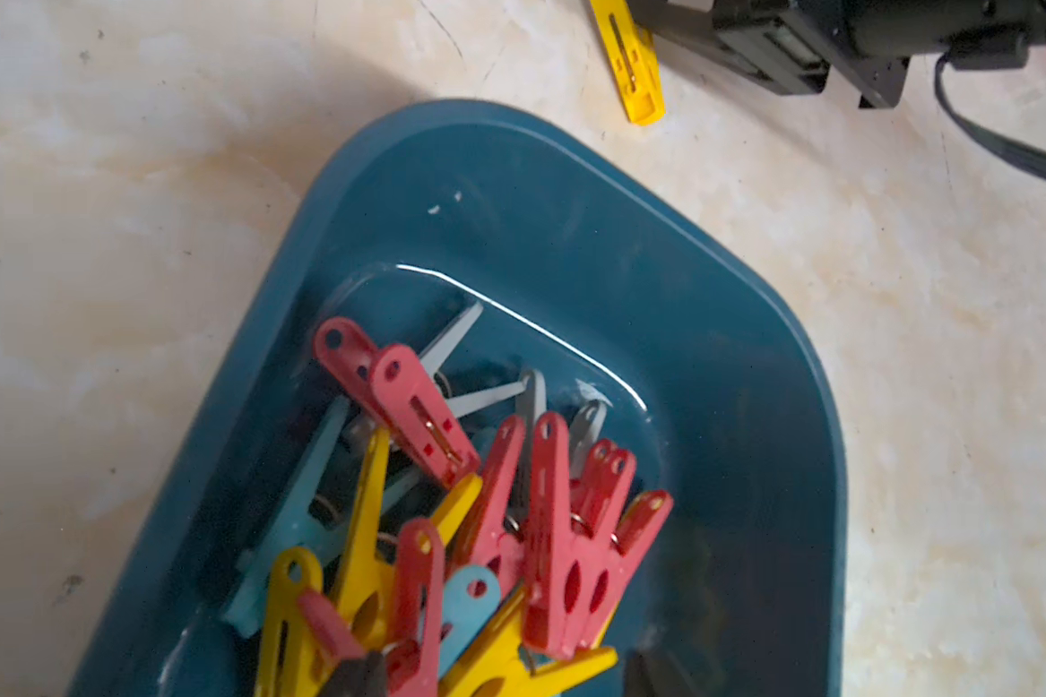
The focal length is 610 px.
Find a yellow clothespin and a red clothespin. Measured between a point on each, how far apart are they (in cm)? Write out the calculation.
Yellow clothespin: pixel (626, 42), depth ~ 24.6 cm
Red clothespin: pixel (387, 382), depth ~ 13.8 cm
Offset across the image ~ 14.5 cm
Depth offset = 24.6 - 13.8 = 10.8 cm
Distance = sqrt(offset across the image**2 + depth offset**2) = sqrt(14.5**2 + 10.8**2) = 18.1 cm
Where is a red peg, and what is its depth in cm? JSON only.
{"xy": [488, 546], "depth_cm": 15.6}
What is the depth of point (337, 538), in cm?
14.9
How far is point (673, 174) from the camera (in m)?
0.26
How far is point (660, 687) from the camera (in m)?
0.08
